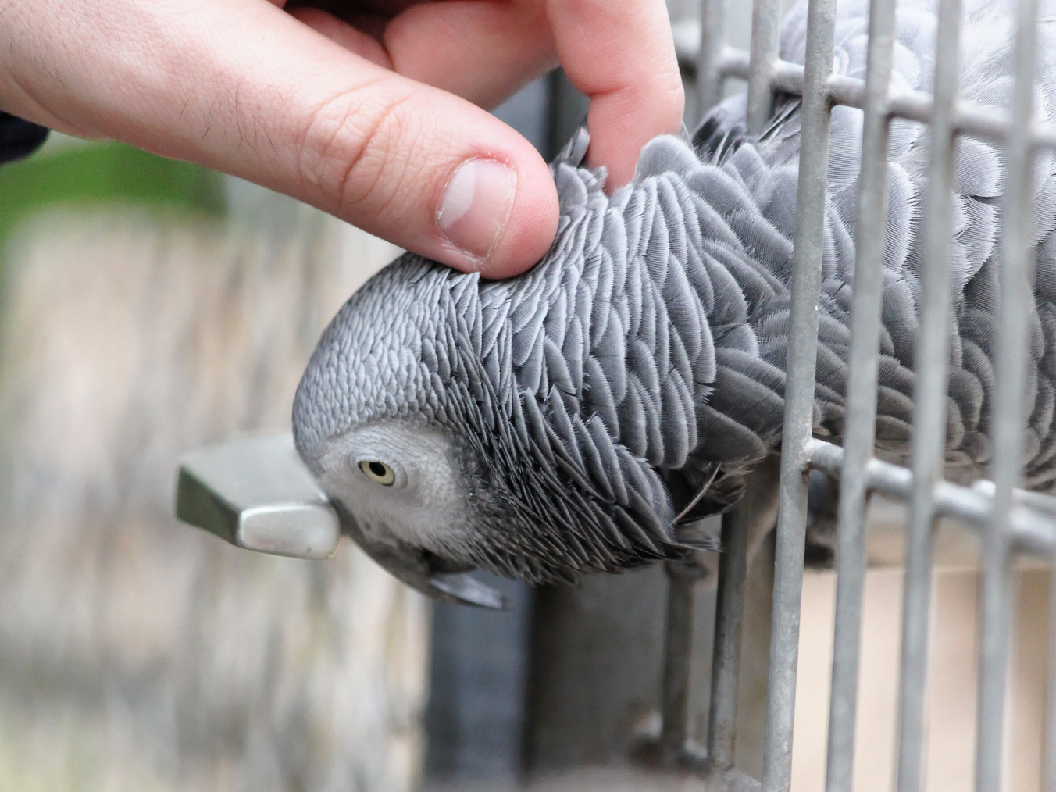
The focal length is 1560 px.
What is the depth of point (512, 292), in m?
0.213
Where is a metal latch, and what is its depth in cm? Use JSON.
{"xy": [258, 497], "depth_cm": 22.9}
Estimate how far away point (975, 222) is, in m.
0.195
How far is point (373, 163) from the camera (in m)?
0.203
